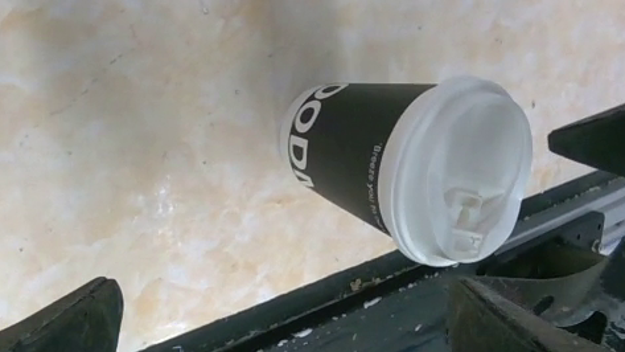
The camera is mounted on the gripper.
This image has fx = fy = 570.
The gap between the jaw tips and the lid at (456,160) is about 13.8cm.
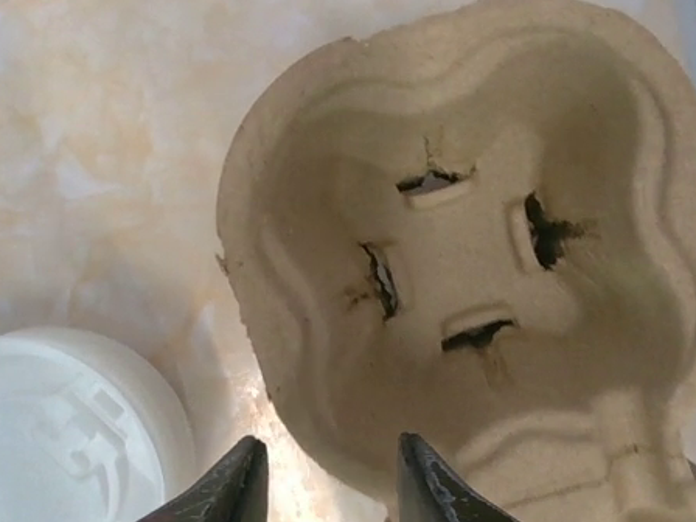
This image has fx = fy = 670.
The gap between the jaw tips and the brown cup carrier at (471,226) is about 8.7cm.
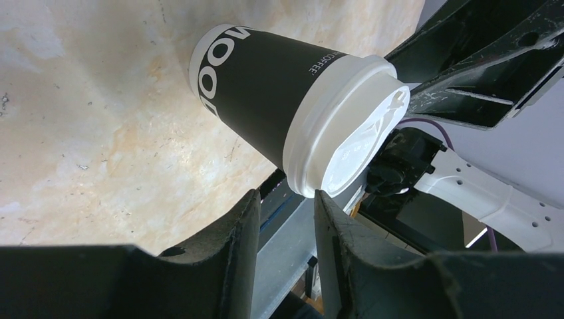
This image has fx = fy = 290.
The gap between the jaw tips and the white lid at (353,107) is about 5.6cm.
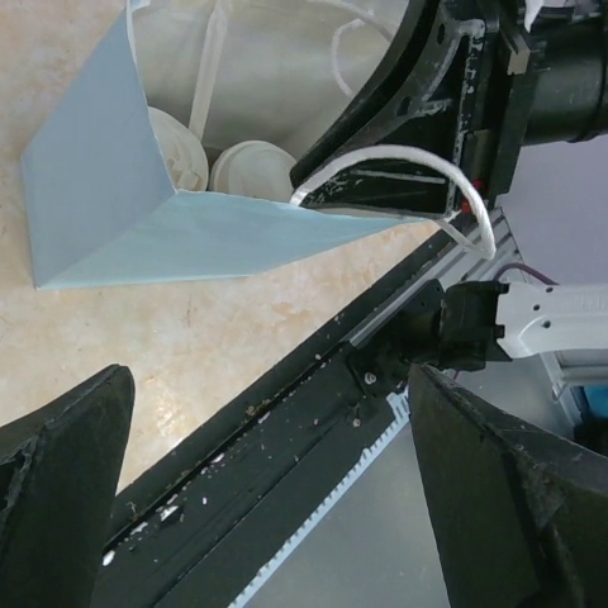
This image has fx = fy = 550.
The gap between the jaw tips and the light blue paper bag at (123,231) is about 15.5cm.
